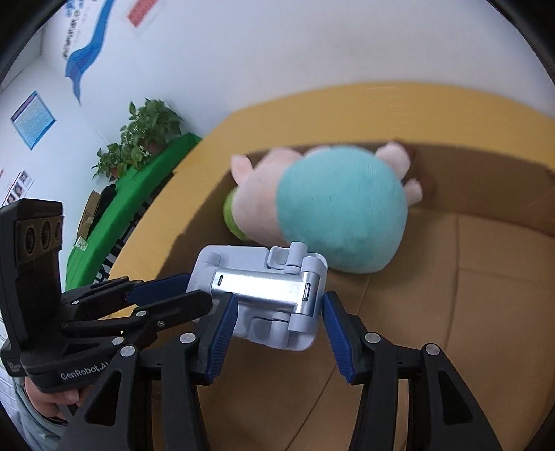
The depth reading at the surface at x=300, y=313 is 0.106 meters.
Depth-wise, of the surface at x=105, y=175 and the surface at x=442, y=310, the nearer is the surface at x=442, y=310.
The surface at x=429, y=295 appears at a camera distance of 0.140 meters.
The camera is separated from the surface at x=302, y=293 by 0.111 meters.
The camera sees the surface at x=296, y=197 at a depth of 0.143 meters.
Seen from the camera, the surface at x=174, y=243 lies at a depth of 0.196 meters.
